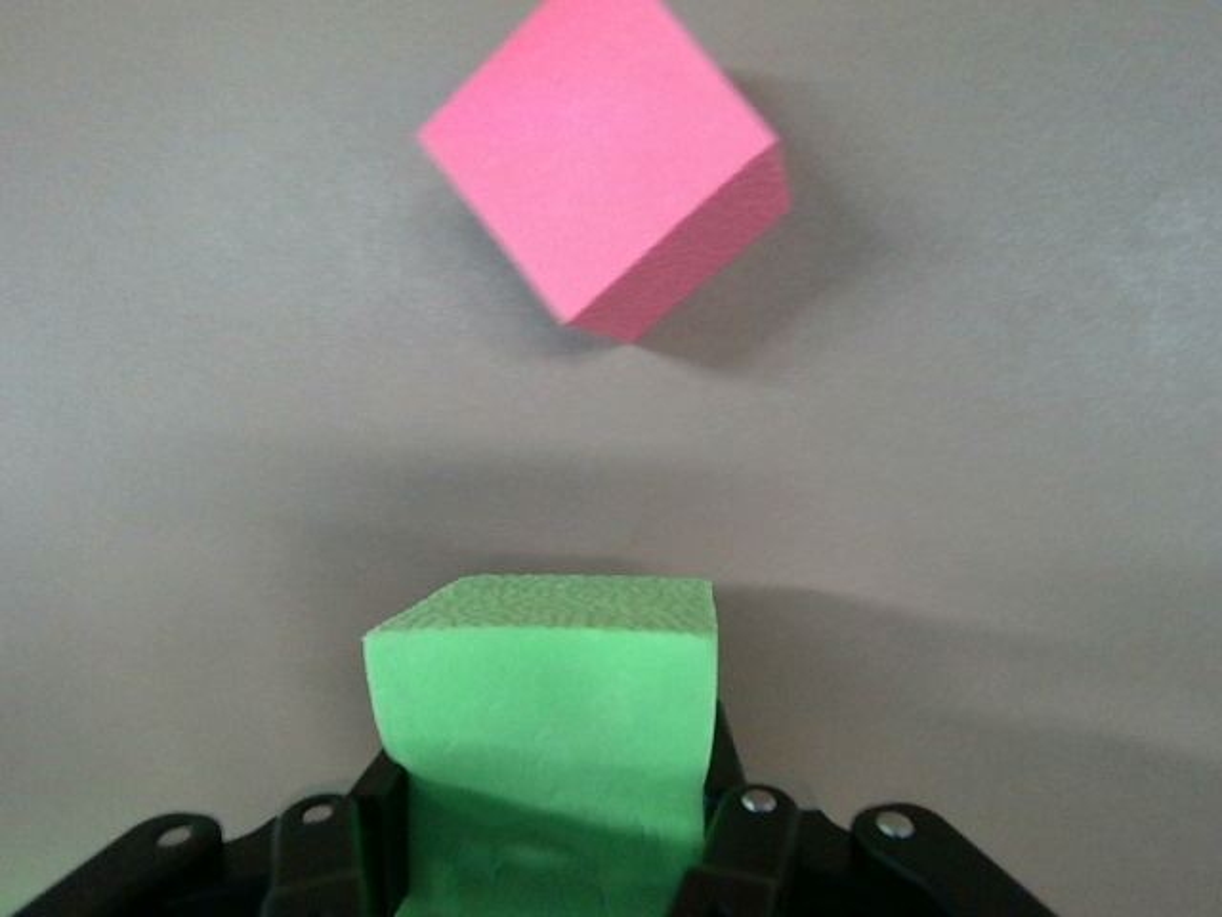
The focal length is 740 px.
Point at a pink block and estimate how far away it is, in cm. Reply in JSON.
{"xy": [600, 144], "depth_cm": 15.9}
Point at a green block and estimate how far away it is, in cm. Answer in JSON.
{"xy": [545, 705], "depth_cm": 12.1}
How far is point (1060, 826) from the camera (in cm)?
20.6
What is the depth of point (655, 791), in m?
0.121
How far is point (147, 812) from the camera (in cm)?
29.9
